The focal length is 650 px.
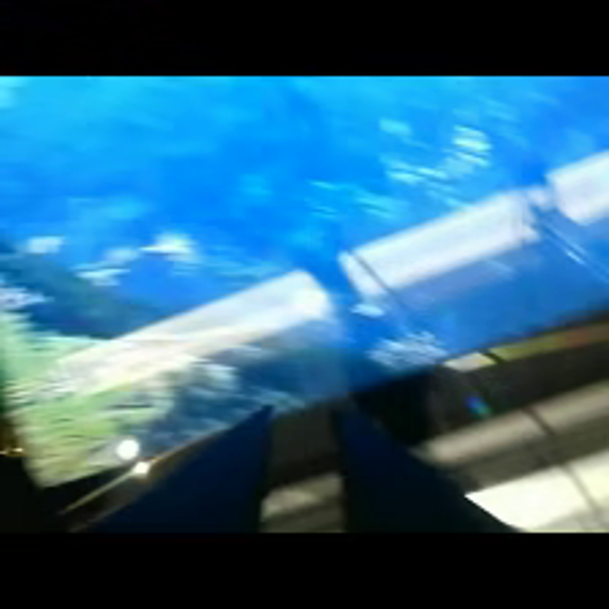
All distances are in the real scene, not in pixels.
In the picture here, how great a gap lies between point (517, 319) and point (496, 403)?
41mm

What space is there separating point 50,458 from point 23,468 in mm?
21

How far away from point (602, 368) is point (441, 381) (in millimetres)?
67

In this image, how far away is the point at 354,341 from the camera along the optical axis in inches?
10.37

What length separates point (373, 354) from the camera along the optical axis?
0.877ft

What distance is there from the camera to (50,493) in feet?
0.996

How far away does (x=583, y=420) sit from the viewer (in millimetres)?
284

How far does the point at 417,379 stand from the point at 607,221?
9.5 cm

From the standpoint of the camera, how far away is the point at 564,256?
24.9 centimetres

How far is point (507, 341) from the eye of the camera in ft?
0.875

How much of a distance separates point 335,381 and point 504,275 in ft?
0.261

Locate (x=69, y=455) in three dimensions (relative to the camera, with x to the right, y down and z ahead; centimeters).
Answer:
(-9.4, 6.2, 28.7)

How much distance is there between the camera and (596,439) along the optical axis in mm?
288

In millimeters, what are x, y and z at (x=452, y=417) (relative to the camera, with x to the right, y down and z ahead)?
(73, 45, 284)

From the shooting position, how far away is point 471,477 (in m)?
0.299

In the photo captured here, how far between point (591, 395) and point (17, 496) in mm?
261

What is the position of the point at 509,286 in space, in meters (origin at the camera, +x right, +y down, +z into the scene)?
(0.088, -0.011, 0.254)

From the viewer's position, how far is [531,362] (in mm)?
272
